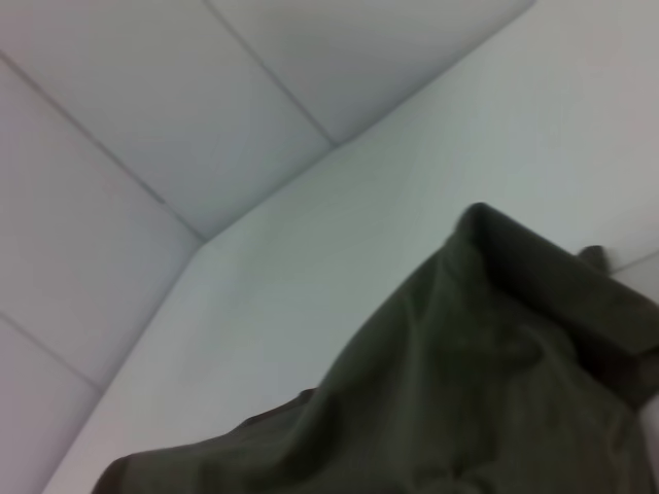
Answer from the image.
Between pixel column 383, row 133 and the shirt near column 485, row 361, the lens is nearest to the shirt near column 485, row 361.
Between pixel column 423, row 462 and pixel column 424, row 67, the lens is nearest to pixel column 423, row 462.
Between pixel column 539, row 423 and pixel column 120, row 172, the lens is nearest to pixel column 539, row 423.
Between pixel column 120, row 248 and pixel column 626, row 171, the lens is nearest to pixel column 626, row 171.
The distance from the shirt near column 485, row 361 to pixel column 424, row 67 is 68.5cm.
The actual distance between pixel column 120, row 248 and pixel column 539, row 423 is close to 97.1cm.
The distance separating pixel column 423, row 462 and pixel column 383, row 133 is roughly 63.7cm.
